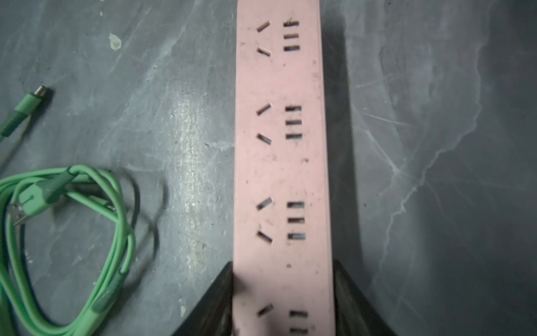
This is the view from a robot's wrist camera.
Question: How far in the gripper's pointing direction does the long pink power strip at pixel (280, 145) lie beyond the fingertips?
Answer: 0.7 inches

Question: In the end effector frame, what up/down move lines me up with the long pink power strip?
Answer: up: 2.2 inches

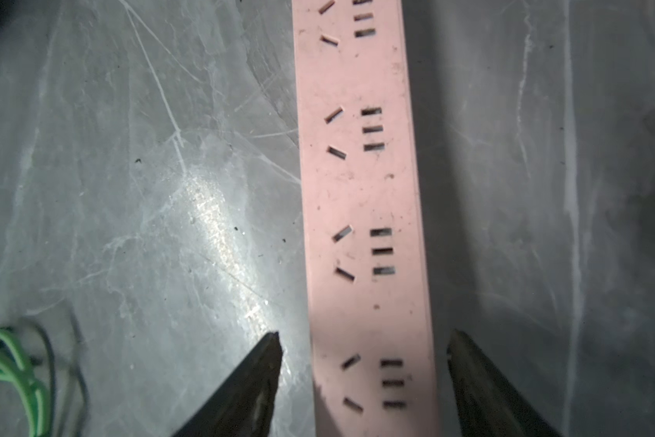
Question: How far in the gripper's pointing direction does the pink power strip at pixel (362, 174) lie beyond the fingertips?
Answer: 0.8 inches

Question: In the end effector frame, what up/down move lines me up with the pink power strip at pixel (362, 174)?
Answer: up: 2.1 inches

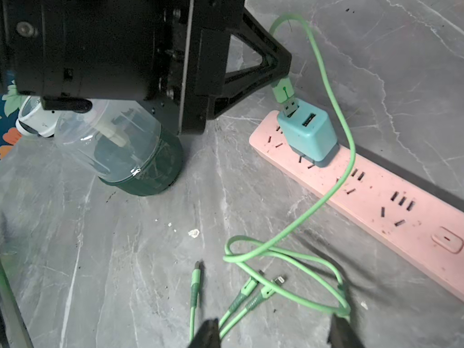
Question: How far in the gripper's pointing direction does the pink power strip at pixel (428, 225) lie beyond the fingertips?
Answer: 4.2 inches

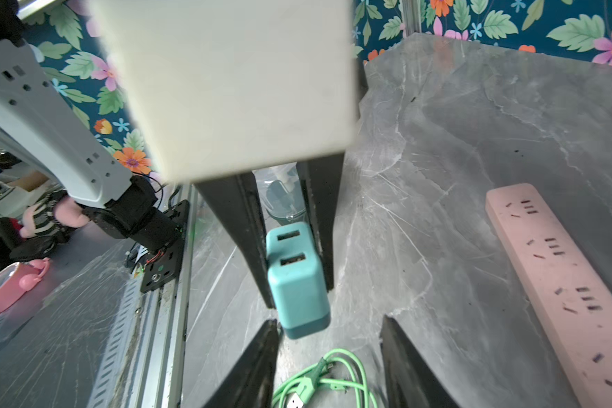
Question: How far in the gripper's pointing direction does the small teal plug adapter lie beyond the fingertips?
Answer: 0.6 inches

